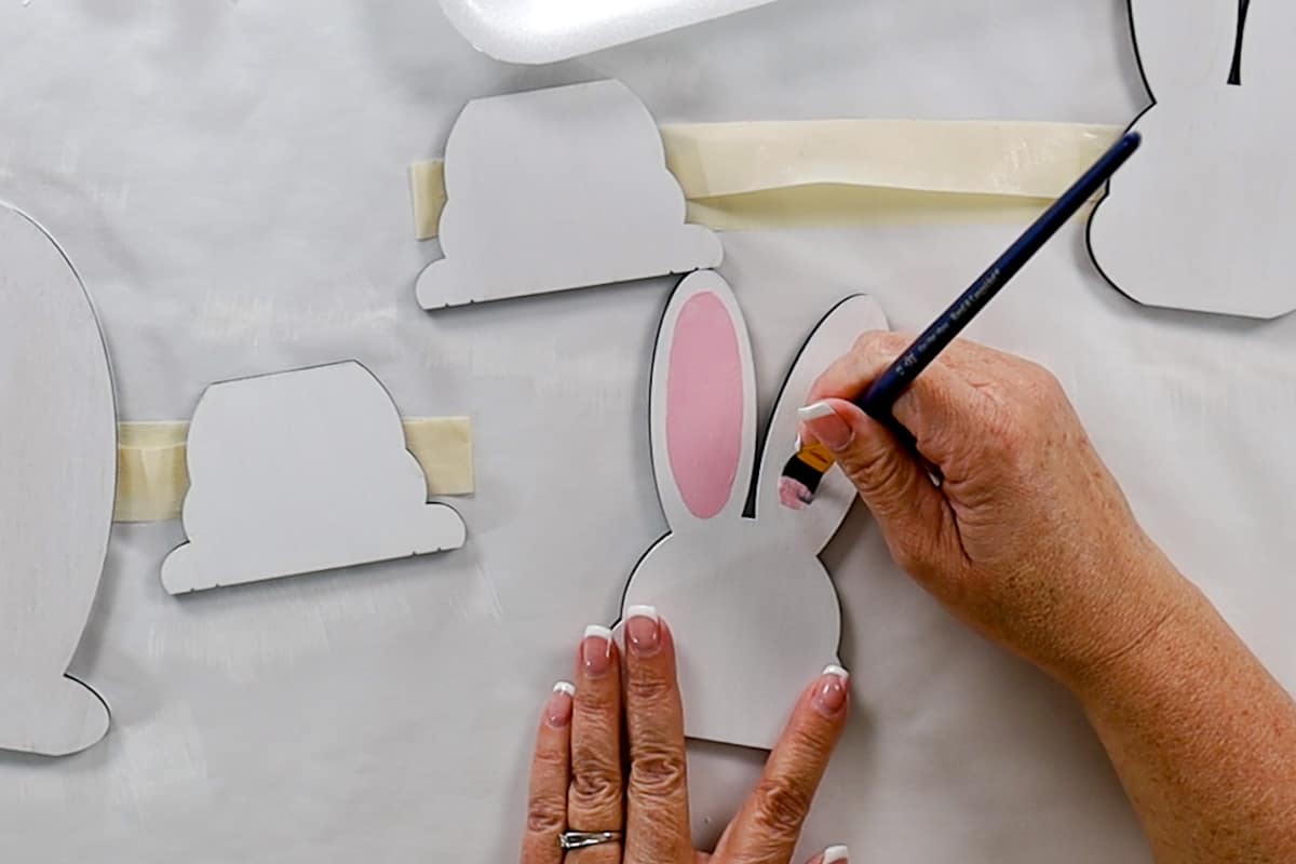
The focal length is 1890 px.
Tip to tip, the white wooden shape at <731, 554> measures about 144 mm.
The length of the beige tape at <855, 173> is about 214 mm.
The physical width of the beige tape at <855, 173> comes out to 30 mm.
